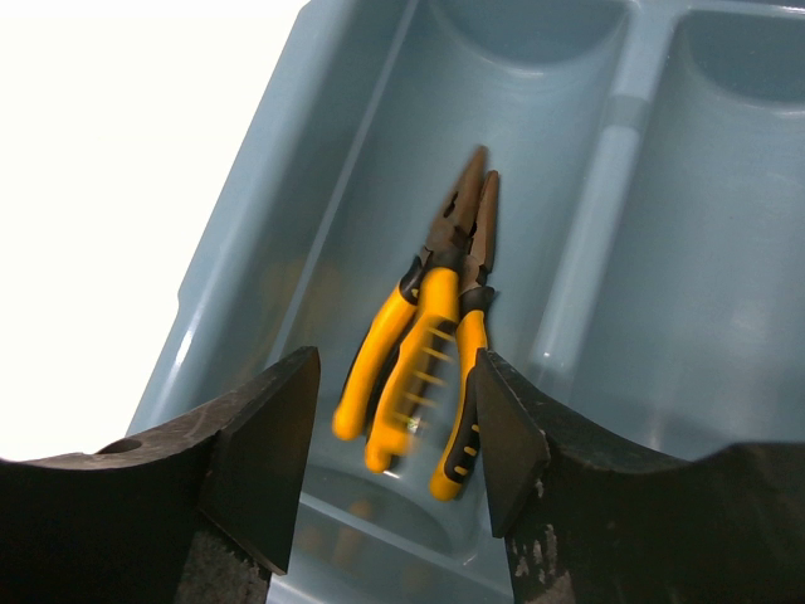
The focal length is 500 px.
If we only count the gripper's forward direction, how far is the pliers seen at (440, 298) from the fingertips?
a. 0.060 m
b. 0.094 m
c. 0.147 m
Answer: a
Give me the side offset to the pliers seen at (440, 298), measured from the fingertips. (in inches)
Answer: 0.7 in right
